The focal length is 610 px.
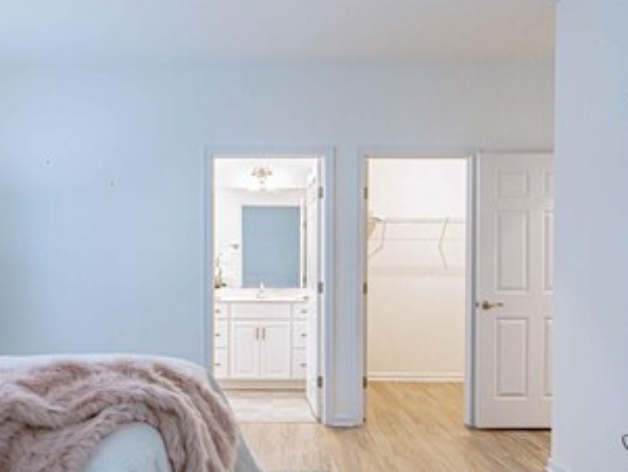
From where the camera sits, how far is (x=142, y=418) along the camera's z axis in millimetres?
1585

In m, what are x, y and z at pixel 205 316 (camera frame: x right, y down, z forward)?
(-0.82, 0.61, 4.46)

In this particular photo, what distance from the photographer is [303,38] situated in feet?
13.4

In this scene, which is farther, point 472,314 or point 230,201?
point 230,201

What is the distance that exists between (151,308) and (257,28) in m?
2.08

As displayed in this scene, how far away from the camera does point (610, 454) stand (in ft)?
9.46

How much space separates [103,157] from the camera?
4474 millimetres

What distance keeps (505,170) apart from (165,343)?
278cm

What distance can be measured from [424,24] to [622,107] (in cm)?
139

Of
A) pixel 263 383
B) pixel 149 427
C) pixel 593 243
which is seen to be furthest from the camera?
pixel 263 383

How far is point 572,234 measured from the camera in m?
3.36

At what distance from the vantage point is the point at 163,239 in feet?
14.7

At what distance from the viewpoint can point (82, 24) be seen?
3.76 m

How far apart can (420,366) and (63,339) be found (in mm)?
3747

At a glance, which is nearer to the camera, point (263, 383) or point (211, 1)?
point (211, 1)

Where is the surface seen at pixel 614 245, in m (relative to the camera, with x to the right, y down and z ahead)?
(1.39, 0.06, 2.95)

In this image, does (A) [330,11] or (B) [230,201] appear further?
(B) [230,201]

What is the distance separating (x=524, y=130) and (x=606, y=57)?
1.55 meters

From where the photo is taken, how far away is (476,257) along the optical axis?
176 inches

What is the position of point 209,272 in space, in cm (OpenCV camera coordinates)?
(-78, 28, 448)

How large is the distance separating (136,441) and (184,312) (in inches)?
119

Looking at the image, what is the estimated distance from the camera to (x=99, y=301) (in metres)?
4.41

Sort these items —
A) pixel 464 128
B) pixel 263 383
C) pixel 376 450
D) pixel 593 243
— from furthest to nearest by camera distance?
pixel 263 383 > pixel 464 128 > pixel 376 450 > pixel 593 243
